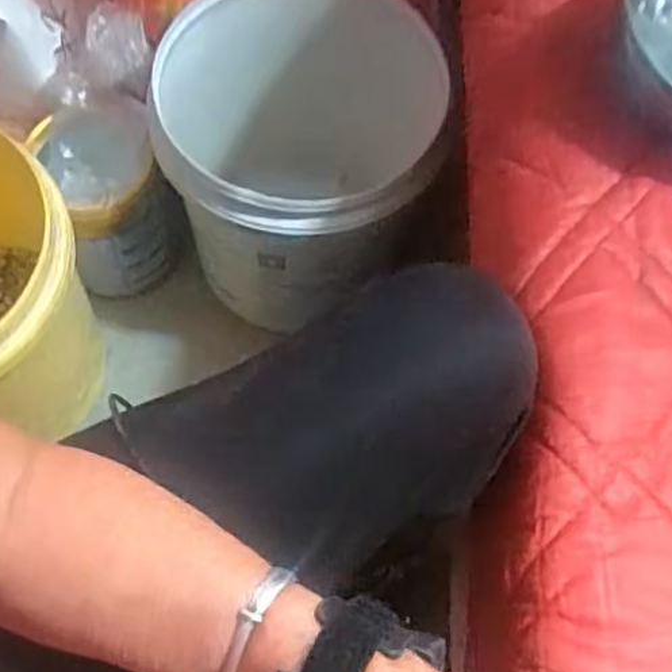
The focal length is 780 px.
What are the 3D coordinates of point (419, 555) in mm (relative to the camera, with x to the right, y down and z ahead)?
(42, 113, 387)

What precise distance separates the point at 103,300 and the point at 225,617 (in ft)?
2.347

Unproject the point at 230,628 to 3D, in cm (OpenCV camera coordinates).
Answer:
(-4.1, 11.3, 28.6)

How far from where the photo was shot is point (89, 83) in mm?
883

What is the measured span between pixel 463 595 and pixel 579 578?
5.7cm

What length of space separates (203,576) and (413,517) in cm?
13.0

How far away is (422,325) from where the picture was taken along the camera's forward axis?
1.202 ft

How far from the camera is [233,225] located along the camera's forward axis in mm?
713

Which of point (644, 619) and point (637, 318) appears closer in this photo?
point (644, 619)

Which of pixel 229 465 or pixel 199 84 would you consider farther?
pixel 199 84

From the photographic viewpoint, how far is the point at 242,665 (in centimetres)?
28.3

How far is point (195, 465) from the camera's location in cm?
37.0

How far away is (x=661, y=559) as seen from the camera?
371 millimetres

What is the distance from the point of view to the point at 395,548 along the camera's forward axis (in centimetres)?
38.8

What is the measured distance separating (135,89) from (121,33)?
0.062m

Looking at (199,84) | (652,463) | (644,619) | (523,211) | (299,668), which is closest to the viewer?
(299,668)

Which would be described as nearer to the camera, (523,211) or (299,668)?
(299,668)

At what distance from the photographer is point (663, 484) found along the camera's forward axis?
389mm

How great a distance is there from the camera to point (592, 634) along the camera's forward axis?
35.3 centimetres

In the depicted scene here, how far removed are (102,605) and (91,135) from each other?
2.330 feet

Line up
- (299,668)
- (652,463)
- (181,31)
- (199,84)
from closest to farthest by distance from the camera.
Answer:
1. (299,668)
2. (652,463)
3. (181,31)
4. (199,84)

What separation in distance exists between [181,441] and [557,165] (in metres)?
0.267

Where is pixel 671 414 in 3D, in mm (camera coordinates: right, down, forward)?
(173, 43, 406)
